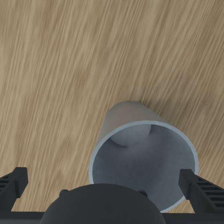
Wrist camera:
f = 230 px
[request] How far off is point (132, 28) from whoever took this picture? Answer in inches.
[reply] Point (132, 28) sits about 10 in away.
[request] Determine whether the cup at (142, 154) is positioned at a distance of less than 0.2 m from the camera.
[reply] no
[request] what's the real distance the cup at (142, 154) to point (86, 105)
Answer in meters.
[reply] Estimated: 0.09 m.
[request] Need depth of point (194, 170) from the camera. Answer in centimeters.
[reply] Approximately 20 cm.
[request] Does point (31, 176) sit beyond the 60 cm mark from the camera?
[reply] no
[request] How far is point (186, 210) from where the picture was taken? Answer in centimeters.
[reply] Approximately 35 cm.
